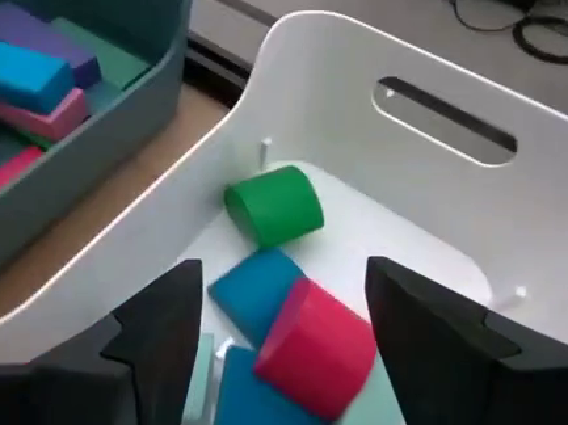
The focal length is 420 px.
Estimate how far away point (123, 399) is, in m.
0.06
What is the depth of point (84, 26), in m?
0.25
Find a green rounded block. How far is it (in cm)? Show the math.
Location: (274, 209)
Edges: (234, 223), (315, 191)
Apparent span = sqrt((315 - 234)**2 + (223 - 191)**2) = 87 px
Physical span ~ 3.7 cm
Distance from the camera = focal length * physical span / apparent span = 420 * 3.7 / 87 = 17.9 cm
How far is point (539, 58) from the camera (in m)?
1.62
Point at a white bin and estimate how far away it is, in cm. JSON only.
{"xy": [346, 54], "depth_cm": 16.4}
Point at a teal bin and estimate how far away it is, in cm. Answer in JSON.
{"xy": [125, 112], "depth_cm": 17.9}
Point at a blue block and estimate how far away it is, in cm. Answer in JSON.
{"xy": [253, 285], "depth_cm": 16.3}
